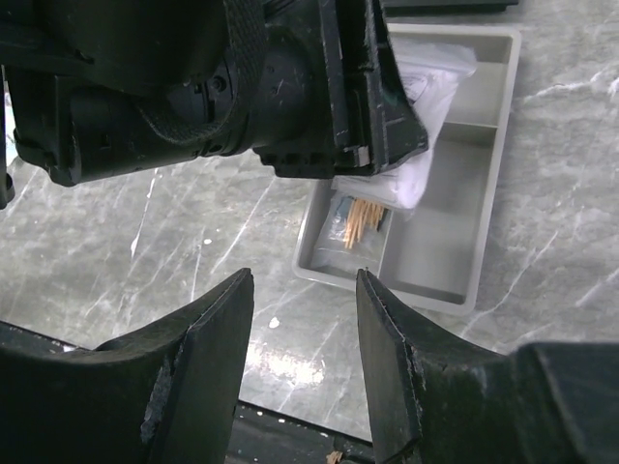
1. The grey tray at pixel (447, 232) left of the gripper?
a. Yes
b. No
b
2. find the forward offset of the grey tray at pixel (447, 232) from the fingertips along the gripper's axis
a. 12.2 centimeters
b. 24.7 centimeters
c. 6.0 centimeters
a
